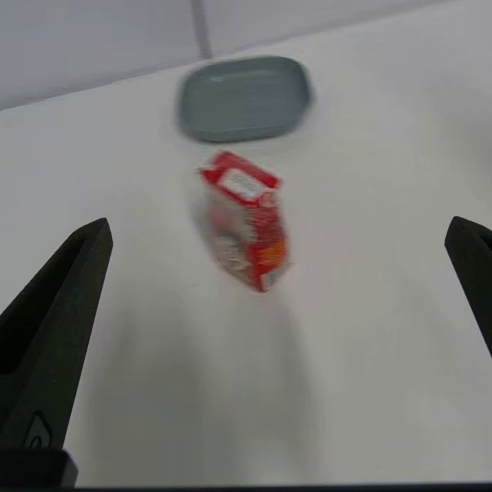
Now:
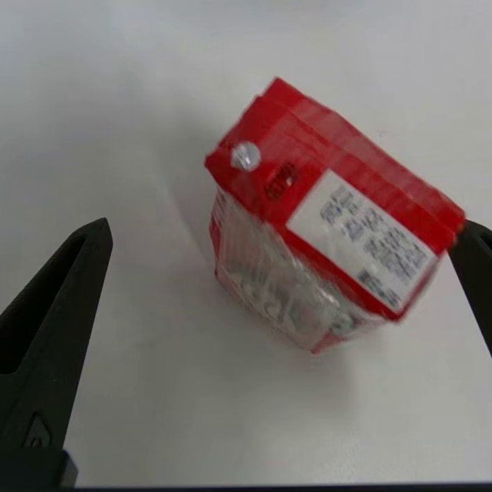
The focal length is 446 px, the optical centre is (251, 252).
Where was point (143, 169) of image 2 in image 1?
[176, 221]
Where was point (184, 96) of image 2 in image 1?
[198, 190]
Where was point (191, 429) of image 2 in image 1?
[191, 325]
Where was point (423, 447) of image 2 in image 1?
[313, 329]
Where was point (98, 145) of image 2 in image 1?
[155, 213]
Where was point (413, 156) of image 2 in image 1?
[313, 205]
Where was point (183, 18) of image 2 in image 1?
[200, 160]
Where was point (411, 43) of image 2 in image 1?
[314, 159]
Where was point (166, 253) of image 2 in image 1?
[184, 253]
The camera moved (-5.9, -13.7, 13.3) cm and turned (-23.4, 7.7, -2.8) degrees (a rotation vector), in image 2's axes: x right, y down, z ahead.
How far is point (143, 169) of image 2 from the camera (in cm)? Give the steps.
In image 1: (176, 221)
Lens distortion: small
Corrected for the turn = (176, 221) rotated by (23.4, -7.7, 2.8) degrees = (105, 10)
Shift in y = 10 − 169 = -159 px
Pixels from centre = 10 − 252 = -242 px
Depth = (focal length × move down − pixels from centre × move ahead) ÷ shift = (446 × (-13.7) − (-242) × 13.3) ÷ (-159) = (-6110.2 − (-3218.6)) ÷ (-159) = -2891.6 ÷ (-159) = 18.2 cm
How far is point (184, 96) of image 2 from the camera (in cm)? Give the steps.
In image 1: (198, 190)
Lens distortion: small
Corrected for the turn = (198, 190) rotated by (23.4, -7.7, 2.8) degrees = (130, -30)
Shift in y = -30 − 96 = -126 px
Pixels from centre = -30 − 252 = -282 px
Depth = (focal length × move down − pixels from centre × move ahead) ÷ shift = (446 × (-13.7) − (-282) × 13.3) ÷ (-126) = (-6110.2 − (-3750.6)) ÷ (-126) = -2359.6 ÷ (-126) = 18.7 cm
